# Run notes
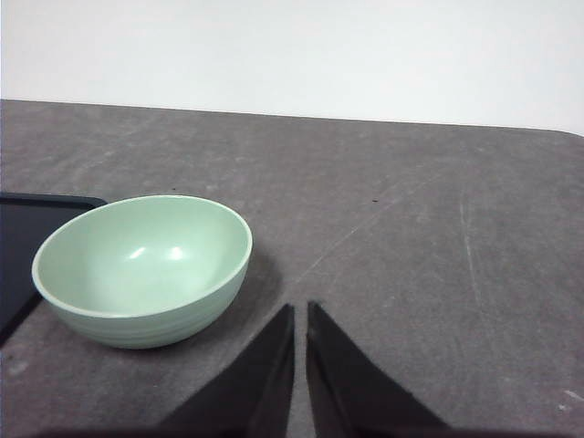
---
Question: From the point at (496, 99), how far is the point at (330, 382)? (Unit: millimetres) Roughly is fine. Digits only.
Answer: 712

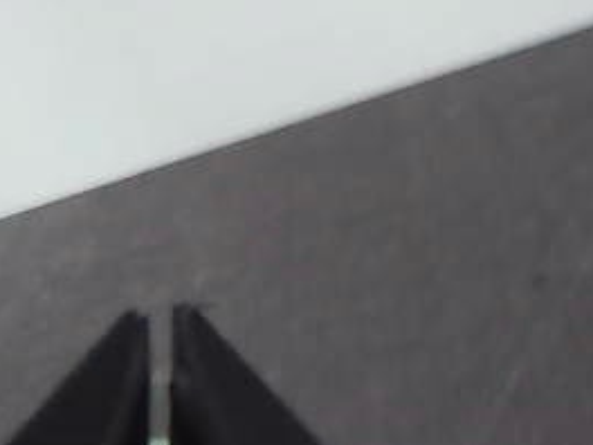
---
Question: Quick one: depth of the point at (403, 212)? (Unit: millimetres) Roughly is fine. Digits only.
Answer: 590

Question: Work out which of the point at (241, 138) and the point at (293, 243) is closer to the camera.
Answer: point at (293, 243)

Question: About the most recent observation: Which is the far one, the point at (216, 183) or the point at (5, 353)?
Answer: point at (216, 183)

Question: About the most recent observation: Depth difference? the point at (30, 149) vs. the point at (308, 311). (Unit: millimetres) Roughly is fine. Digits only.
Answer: 226

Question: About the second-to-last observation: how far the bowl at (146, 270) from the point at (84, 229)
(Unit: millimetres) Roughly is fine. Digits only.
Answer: 57

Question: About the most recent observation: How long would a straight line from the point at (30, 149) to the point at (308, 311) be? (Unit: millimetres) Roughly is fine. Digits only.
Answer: 322

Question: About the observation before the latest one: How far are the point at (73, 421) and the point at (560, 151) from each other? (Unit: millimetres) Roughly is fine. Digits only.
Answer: 685

